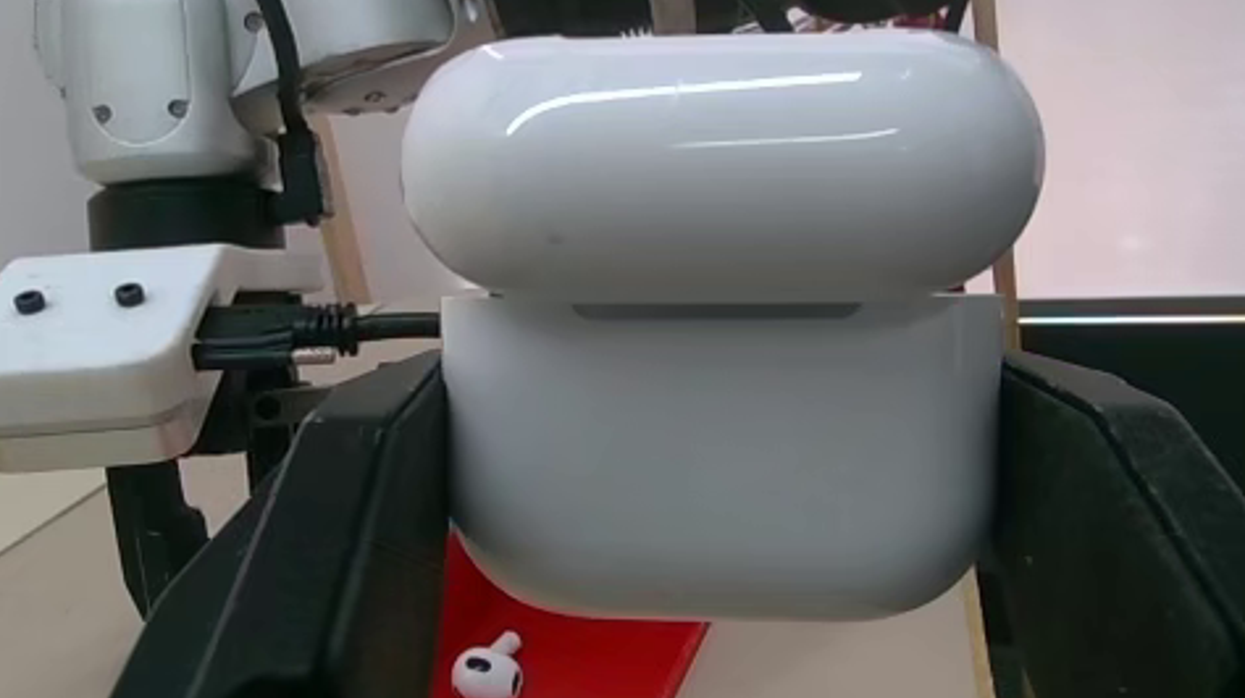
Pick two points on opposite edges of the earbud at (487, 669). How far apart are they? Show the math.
True size ≈ 1.6 cm
Endpoints: (453, 669), (518, 669)
Size in the image = 518 − 453 = 65 px
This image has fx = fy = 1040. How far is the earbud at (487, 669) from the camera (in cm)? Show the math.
Distance from the camera = focal length × true size / size in the image = 1040 × 1.6 / 65 = 25.6 cm
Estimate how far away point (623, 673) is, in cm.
26.9
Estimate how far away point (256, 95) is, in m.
0.259
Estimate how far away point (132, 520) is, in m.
0.239
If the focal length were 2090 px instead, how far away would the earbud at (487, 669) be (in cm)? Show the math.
Distance from the camera = focal length × true size / size in the image = 2090 × 1.6 / 65 = 51.4 cm
